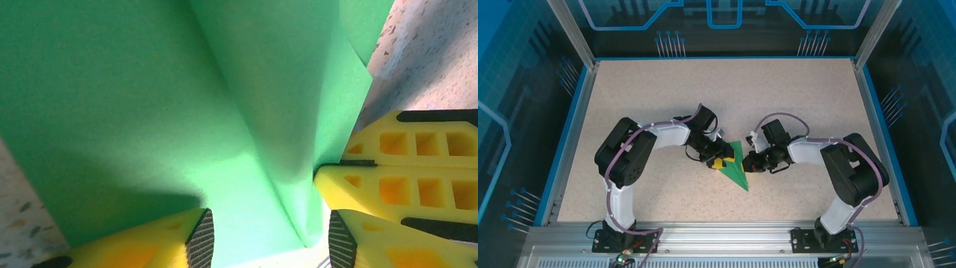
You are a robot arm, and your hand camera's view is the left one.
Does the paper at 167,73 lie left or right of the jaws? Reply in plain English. Looks like left.
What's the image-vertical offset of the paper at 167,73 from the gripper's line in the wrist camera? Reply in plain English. 0.052 metres up relative to the gripper axis.
